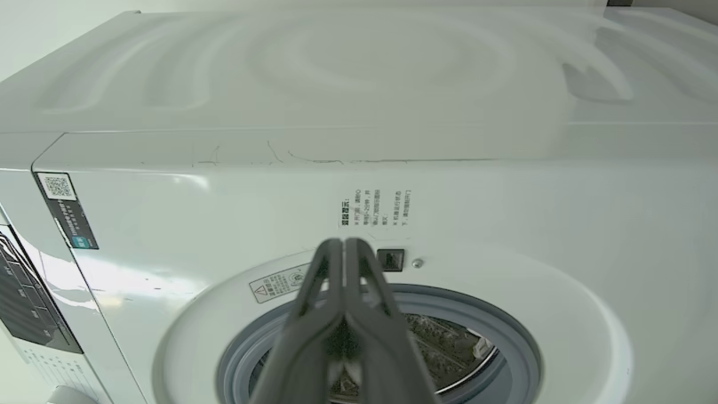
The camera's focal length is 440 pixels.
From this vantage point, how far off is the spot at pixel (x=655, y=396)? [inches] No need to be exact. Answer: 18in
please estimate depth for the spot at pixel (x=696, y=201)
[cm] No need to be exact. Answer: 31cm
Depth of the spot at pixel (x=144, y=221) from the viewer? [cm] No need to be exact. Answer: 30cm
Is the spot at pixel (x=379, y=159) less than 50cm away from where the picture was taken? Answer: yes
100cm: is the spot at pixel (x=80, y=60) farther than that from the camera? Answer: no
